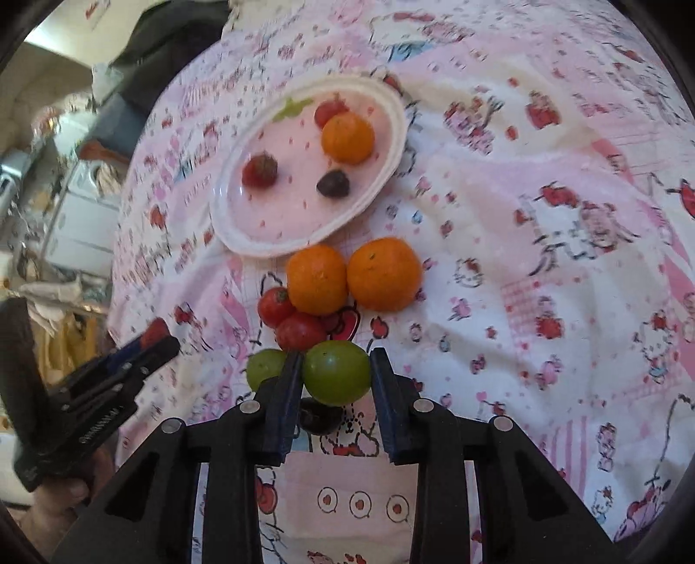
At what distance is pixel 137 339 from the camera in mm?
176

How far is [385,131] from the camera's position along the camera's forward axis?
18.5 cm

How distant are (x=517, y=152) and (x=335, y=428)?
0.215 metres

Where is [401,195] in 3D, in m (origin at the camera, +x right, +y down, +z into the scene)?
(0.043, -0.063, 0.169)

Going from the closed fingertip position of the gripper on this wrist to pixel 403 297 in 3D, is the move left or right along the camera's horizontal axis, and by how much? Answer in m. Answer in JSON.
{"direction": "right", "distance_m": 0.035}

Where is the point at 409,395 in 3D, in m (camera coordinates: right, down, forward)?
(0.025, 0.036, 0.084)

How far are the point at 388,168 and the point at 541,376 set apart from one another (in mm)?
154

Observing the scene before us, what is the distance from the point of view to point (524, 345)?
10.8cm

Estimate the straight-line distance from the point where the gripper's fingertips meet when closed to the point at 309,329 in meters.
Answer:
0.040

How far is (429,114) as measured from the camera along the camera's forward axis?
170 millimetres

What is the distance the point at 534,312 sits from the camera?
0.107 m

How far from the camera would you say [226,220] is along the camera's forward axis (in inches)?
9.14

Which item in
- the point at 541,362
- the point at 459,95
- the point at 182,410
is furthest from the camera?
the point at 182,410

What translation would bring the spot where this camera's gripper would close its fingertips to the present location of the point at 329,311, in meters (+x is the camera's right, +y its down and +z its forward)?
(-0.005, -0.023, 0.033)

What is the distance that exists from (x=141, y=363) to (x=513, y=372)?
0.225 metres

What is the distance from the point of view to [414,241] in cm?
16.1

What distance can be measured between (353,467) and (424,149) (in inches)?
8.51

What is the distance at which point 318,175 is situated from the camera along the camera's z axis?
219 millimetres

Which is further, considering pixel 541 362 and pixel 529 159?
pixel 529 159

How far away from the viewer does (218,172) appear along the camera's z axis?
267 mm

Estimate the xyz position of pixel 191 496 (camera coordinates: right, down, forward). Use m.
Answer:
(-0.038, 0.055, 0.047)

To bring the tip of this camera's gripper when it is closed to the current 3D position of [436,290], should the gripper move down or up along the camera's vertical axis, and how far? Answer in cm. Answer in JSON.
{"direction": "up", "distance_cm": 3.5}

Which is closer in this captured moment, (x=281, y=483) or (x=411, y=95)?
(x=281, y=483)

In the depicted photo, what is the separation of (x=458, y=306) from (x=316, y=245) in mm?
94

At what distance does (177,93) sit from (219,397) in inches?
22.81

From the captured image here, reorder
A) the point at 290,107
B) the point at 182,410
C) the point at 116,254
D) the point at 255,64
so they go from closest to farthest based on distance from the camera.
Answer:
the point at 182,410, the point at 290,107, the point at 255,64, the point at 116,254

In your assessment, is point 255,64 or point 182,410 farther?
point 255,64
